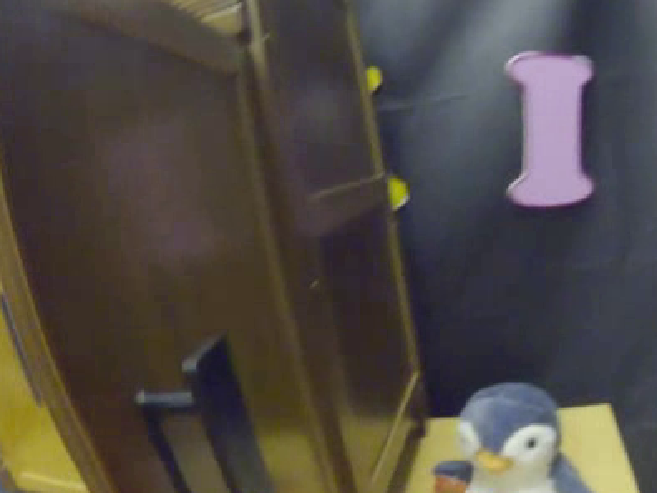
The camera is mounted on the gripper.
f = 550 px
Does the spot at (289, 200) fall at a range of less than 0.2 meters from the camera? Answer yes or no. no
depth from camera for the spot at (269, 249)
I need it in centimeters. That's 39.6 centimeters.
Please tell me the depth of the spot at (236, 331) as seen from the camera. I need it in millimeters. Its depth is about 305 millimeters.
